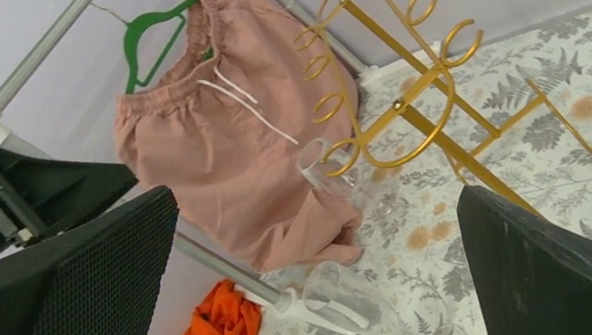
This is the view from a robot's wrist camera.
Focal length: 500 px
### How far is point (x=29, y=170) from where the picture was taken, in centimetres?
Roughly 41.5 cm.

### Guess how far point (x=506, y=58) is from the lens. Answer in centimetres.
Somewhere near 78.5 cm.

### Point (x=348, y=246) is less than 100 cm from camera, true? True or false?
true

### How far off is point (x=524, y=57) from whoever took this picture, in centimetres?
It's 75.6 cm away.

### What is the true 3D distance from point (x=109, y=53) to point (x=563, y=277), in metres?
I get 0.947 m.

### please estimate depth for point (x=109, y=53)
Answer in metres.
Roughly 0.921 m.

